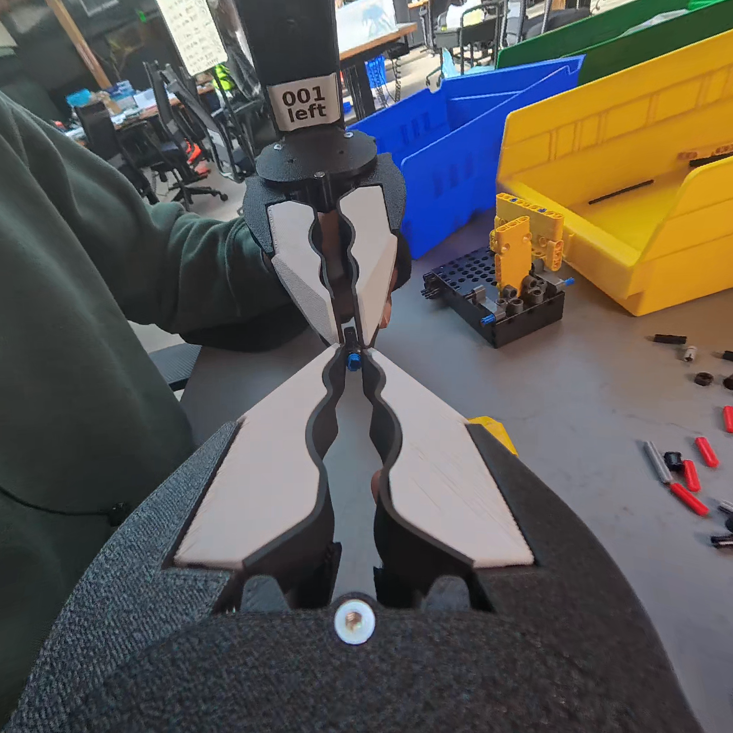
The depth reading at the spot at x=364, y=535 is 20 cm.
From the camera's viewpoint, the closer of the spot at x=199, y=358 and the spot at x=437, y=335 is the spot at x=437, y=335.
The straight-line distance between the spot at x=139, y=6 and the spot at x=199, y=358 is 742 cm.
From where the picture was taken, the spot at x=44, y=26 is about 511 cm away.
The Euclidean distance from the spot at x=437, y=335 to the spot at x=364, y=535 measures 17 cm.
